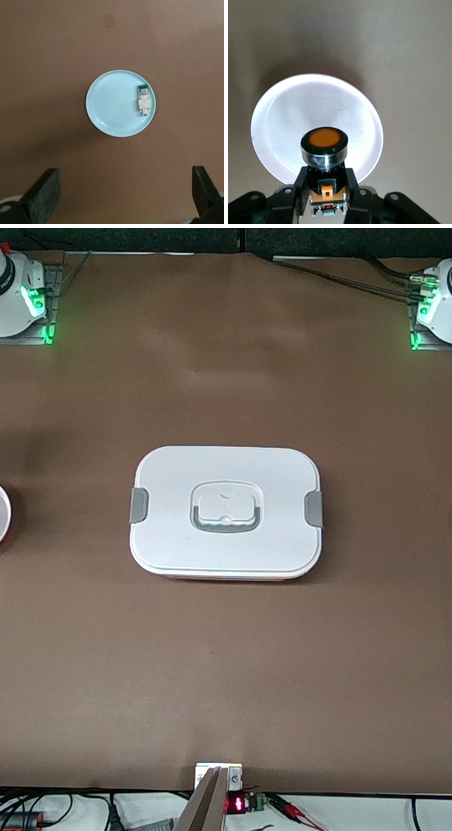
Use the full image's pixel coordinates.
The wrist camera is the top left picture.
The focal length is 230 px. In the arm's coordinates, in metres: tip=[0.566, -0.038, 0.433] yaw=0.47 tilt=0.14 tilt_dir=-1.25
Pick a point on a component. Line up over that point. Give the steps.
Component: pixel (143, 101)
Spot straight below the gripper: (140, 73)
Error right in the picture ≈ 0.007 m
Error up in the picture ≈ -0.068 m
Picture right, in the arm's axes = (cos(yaw), sin(yaw)) = (cos(0.47), sin(0.47)) = (0.892, 0.453)
Picture up, in the arm's axes = (-sin(yaw), cos(yaw)) = (-0.453, 0.892)
Move = error right × picture right + error up × picture up = 0.007 × (0.892, 0.453) + (-0.068) × (-0.453, 0.892) = (0.037, -0.057) m
Goal = tip + move = (0.566, -0.038) + (0.037, -0.057) = (0.603, -0.095) m
Length of the move = √(0.037² + (-0.057)²) = 0.068 m
Lined up before moving (within 0.02 m)? 0.068 ≥ 0.02, so no
